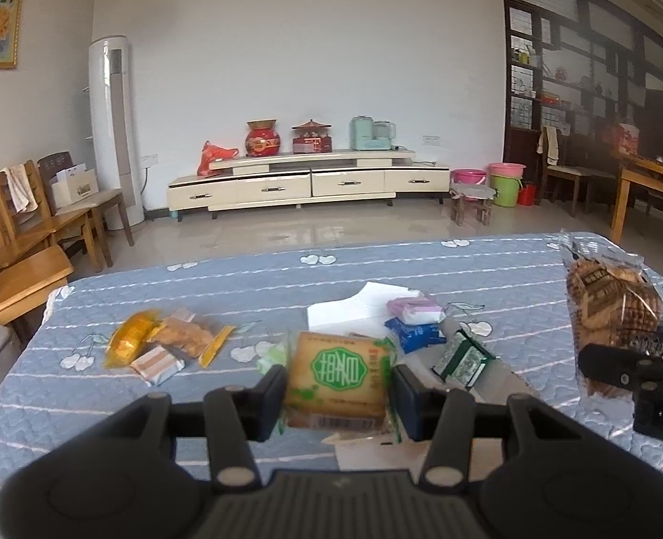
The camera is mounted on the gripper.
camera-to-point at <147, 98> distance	2.4 meters.
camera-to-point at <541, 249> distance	0.7 meters.
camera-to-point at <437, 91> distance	2.6 meters.
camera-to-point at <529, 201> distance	2.9 meters.
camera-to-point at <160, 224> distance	2.7 meters.
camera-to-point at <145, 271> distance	0.6 meters.
